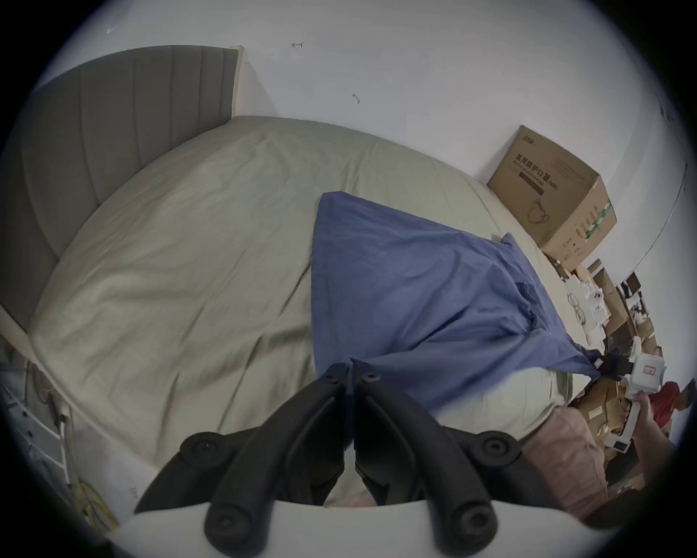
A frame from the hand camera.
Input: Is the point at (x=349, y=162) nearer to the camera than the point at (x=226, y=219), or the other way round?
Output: the point at (x=226, y=219)
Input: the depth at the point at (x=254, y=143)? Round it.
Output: 47cm
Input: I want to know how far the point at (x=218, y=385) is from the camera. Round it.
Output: 14cm
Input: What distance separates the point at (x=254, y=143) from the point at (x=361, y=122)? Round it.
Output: 62cm
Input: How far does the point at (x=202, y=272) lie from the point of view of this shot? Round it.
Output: 20cm
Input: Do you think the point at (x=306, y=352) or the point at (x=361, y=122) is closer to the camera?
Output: the point at (x=306, y=352)
